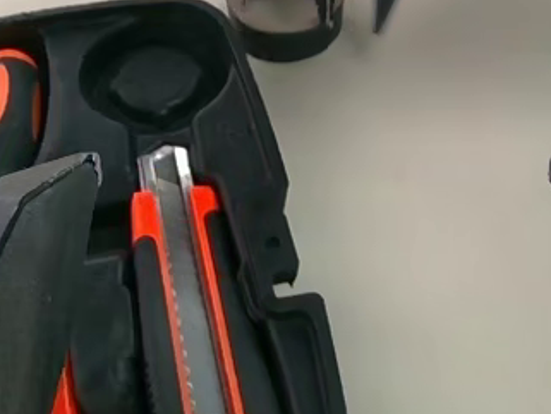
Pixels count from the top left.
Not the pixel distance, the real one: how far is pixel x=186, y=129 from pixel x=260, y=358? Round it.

9 cm

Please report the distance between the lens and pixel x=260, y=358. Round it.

20 cm

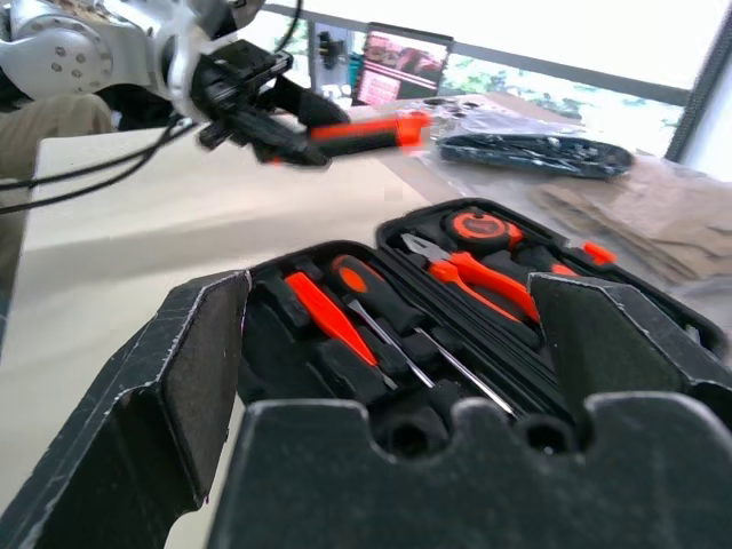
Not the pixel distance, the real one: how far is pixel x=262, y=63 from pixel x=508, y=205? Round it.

31 cm

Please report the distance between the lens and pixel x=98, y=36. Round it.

29 cm

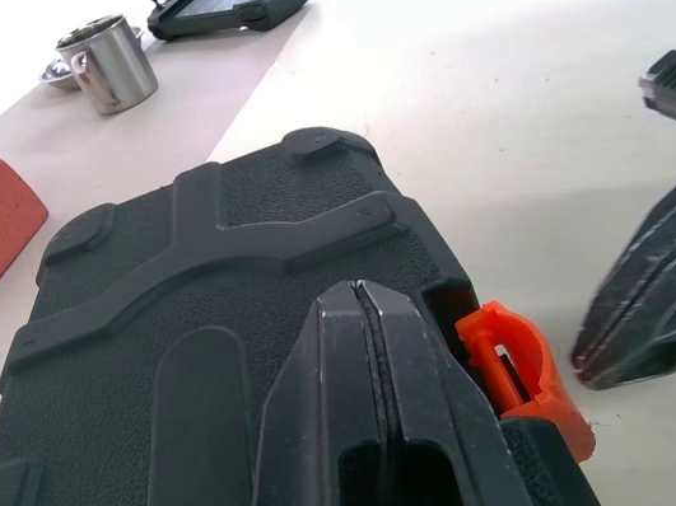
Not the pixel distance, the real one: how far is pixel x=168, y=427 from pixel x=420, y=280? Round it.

7 cm

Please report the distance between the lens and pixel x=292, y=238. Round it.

15 cm

